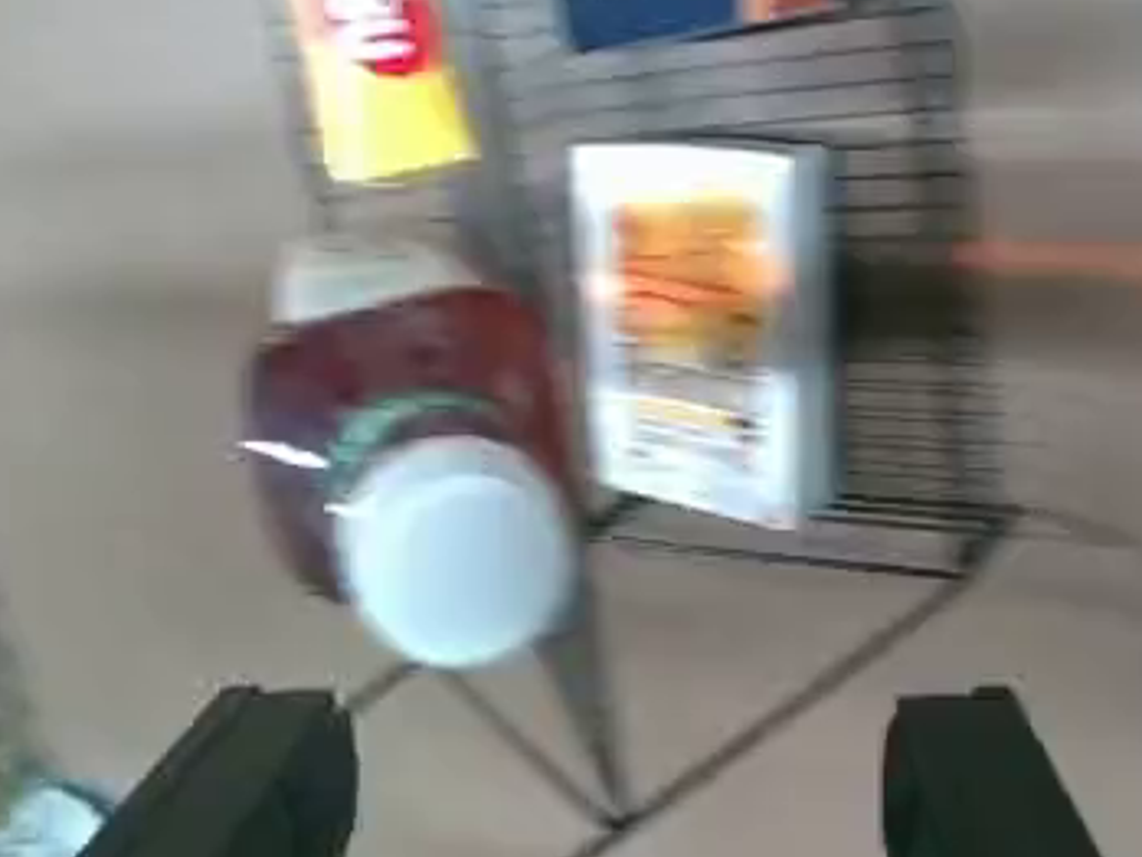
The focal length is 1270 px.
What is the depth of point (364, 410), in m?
0.268
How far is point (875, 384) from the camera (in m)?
0.543
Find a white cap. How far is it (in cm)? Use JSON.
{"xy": [453, 534], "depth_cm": 22.2}
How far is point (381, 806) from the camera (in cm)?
83.9
